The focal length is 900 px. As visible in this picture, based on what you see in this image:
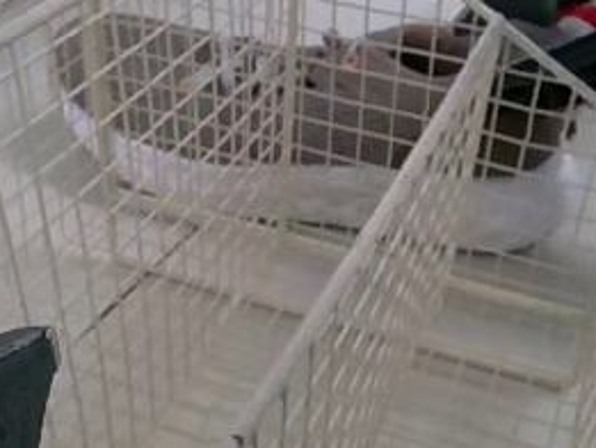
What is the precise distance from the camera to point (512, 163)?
15.37 inches

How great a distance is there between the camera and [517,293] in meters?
0.41

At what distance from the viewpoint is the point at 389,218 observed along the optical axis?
0.20 metres

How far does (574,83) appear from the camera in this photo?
0.31 metres

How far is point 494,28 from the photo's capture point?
288 mm

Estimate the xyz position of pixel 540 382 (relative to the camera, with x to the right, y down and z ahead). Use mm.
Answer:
(100, 65, 368)

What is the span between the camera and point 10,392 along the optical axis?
0.277 ft

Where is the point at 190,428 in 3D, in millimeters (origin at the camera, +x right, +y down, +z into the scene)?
(-40, 77, 335)

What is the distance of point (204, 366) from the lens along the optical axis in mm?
361

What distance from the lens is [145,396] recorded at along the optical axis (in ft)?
1.13

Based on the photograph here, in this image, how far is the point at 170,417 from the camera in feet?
1.11

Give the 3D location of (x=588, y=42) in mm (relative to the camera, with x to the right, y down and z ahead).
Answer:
(113, -71, 356)
